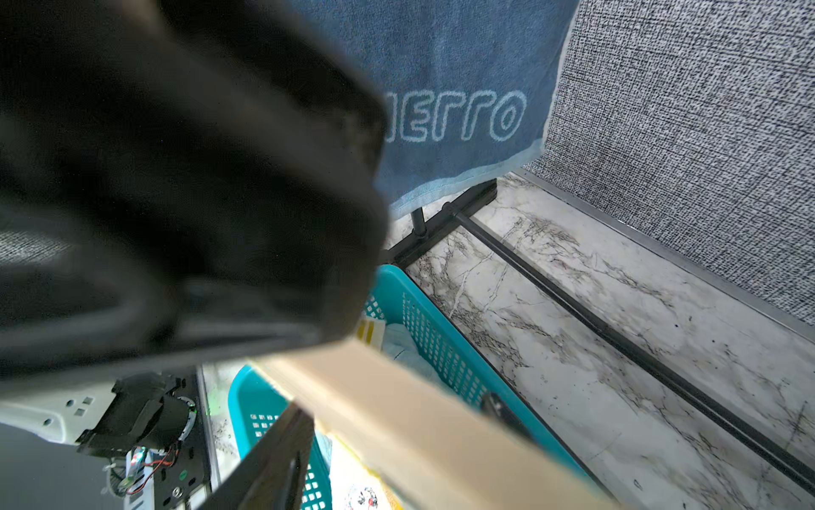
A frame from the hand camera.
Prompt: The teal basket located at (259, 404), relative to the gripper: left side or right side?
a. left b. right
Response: a

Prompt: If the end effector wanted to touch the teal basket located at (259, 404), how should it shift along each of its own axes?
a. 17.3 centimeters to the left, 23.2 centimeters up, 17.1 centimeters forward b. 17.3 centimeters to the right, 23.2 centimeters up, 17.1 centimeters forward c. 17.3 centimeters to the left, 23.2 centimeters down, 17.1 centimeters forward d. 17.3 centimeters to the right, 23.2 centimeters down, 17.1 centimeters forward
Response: c

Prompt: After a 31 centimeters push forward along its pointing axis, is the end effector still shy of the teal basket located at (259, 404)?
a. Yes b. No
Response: b

